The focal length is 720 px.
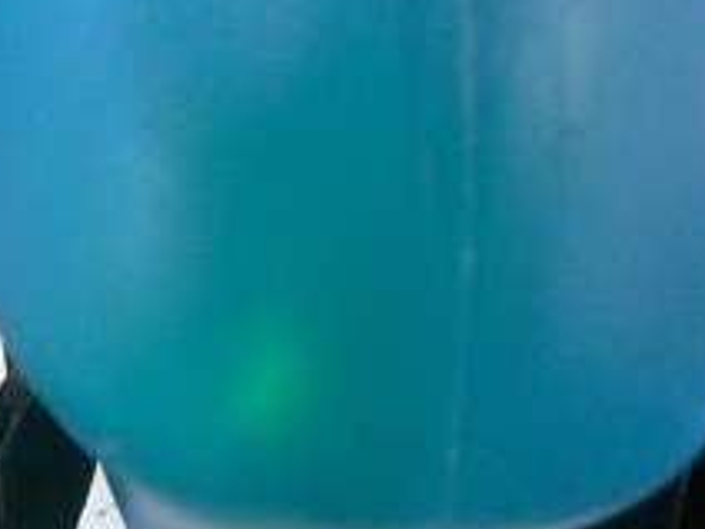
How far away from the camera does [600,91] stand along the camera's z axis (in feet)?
0.173

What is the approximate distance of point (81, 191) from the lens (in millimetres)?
41

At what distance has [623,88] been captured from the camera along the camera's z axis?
0.173 feet

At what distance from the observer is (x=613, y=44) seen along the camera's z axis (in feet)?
0.173

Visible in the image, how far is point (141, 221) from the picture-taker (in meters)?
0.040

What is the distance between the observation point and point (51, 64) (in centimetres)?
4.8

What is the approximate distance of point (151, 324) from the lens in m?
0.042

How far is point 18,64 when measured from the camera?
48 mm
